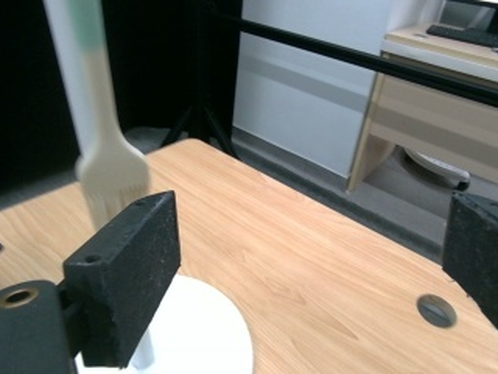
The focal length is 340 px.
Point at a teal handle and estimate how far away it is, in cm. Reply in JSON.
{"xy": [94, 36], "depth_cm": 15.6}
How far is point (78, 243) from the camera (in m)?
0.447
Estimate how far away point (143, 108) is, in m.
1.844
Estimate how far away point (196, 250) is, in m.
0.464
